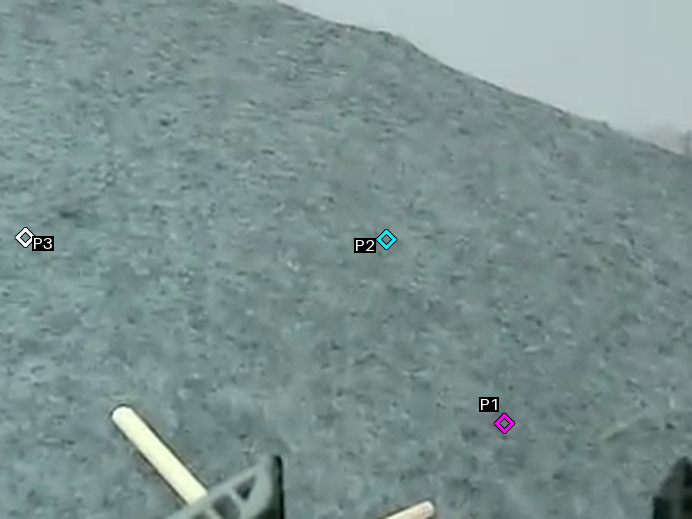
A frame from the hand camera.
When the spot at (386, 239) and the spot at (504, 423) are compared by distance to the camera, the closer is the spot at (504, 423).
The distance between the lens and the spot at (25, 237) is 29 cm.
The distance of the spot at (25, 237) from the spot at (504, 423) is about 15 cm.
